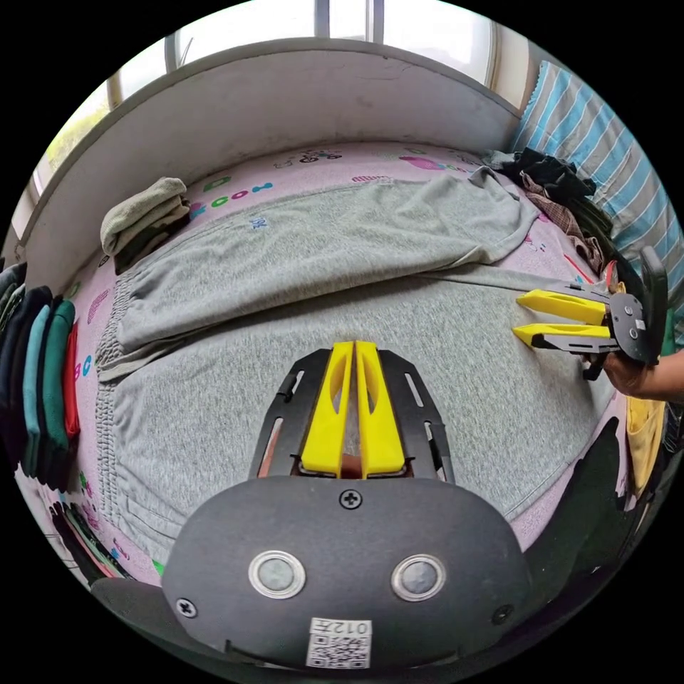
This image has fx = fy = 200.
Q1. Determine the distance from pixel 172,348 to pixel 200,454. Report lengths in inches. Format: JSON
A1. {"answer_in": 5.4}

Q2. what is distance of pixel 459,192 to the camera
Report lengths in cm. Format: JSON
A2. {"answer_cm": 40.0}

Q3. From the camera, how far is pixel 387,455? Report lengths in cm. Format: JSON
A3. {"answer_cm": 6.5}

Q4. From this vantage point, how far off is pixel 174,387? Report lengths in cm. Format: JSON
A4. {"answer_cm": 17.2}

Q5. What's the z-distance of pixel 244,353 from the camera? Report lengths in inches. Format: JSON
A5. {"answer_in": 7.6}

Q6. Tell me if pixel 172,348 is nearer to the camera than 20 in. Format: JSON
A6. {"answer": true}

